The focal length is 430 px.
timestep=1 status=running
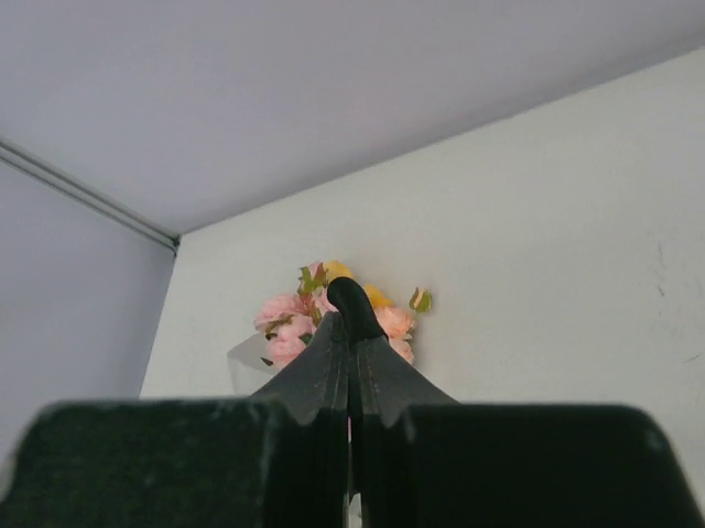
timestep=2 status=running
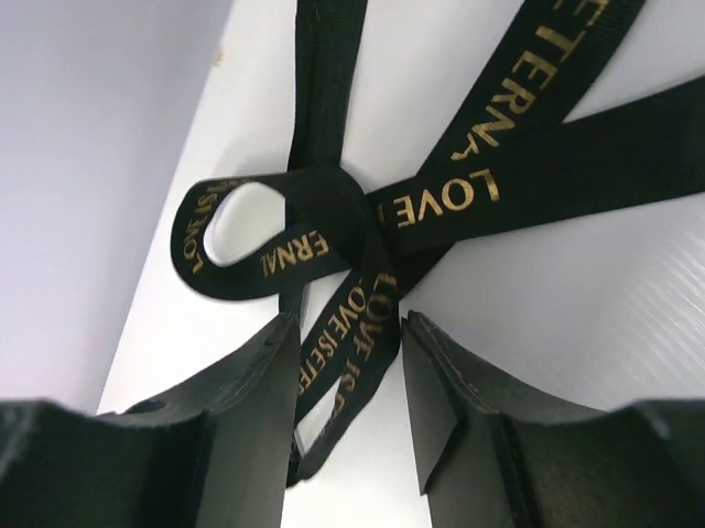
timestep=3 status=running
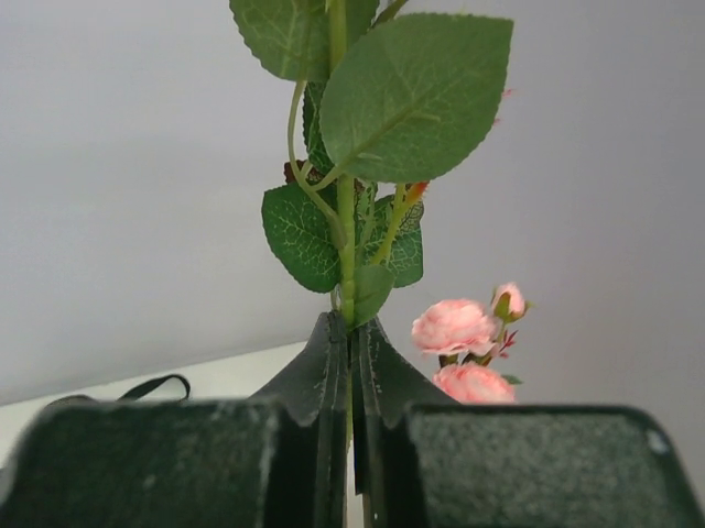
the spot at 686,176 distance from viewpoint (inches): 13.9
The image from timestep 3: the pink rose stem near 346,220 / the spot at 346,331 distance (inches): 1.2
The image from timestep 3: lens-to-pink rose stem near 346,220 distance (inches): 4.4
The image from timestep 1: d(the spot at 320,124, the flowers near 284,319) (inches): 11.5
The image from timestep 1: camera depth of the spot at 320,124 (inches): 25.3
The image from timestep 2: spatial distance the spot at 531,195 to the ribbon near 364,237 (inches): 2.4
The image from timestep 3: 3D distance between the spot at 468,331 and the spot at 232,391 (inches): 22.0
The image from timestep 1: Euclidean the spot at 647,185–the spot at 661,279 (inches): 4.7
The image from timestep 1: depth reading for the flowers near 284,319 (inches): 23.1
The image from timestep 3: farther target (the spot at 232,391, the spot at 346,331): spot at 232,391
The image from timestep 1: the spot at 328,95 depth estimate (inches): 23.3
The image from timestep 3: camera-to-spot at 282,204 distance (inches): 4.5
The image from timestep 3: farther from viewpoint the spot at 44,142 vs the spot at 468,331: spot at 44,142
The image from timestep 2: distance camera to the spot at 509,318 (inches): 6.0
